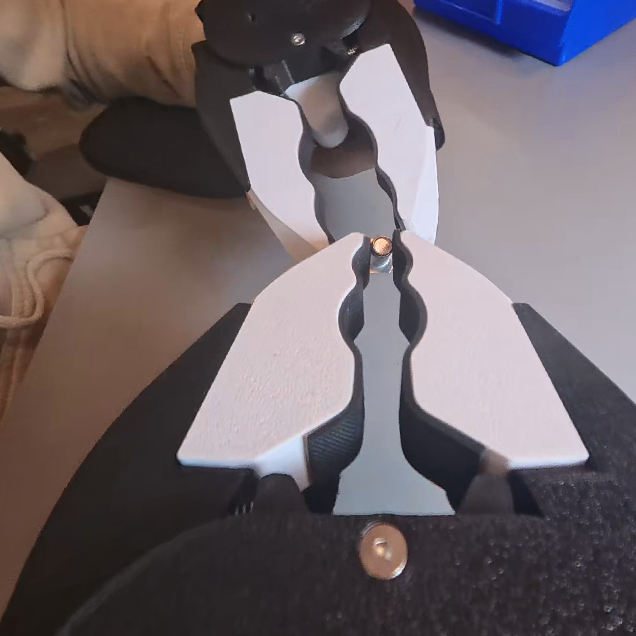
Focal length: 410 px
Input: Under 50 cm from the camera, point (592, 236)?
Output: yes
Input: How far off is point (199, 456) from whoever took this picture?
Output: It's about 7.1 cm away.
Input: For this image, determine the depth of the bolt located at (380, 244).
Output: The bolt located at (380, 244) sits about 13.2 cm away.
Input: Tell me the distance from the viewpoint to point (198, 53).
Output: Around 17.2 cm.
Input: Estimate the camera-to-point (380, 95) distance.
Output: Maybe 15.1 cm.
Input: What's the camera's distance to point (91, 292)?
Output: I'd say 28.0 cm.
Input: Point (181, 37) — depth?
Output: Depth: 27.1 cm.
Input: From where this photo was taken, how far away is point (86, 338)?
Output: It's roughly 26.3 cm from the lens.
